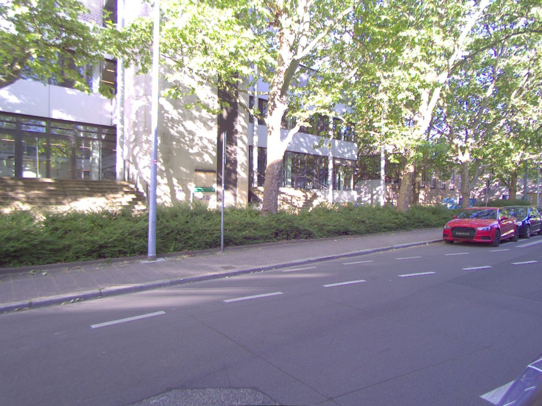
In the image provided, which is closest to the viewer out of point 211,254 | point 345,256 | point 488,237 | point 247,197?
point 211,254

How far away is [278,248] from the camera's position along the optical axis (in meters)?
9.96

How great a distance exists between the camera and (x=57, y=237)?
297 inches

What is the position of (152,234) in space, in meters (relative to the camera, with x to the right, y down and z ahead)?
(-2.80, 0.71, 7.93)

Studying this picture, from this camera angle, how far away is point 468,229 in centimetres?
1235

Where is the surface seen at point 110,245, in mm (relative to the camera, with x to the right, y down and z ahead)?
(-3680, 944, 7707)

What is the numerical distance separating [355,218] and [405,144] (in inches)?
161

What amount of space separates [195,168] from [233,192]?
2716mm

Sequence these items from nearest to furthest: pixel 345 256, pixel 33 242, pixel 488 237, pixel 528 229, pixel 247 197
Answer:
pixel 33 242
pixel 345 256
pixel 488 237
pixel 528 229
pixel 247 197

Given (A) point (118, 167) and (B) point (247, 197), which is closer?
(A) point (118, 167)

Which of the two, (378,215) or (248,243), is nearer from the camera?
(248,243)

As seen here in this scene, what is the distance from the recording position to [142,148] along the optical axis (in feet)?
54.0

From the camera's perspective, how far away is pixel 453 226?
12.8 m

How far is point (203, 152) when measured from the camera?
59.0ft

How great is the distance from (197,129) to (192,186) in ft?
9.55

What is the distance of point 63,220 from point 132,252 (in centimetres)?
181

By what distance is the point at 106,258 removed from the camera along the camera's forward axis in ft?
24.5

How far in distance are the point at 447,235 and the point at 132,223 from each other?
11.3m

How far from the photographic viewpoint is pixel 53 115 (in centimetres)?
1760

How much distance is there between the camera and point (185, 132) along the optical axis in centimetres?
1726

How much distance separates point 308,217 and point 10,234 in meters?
9.41

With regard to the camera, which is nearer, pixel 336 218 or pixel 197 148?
pixel 336 218

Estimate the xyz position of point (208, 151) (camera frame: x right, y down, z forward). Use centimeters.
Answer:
(-340, -268, 1810)
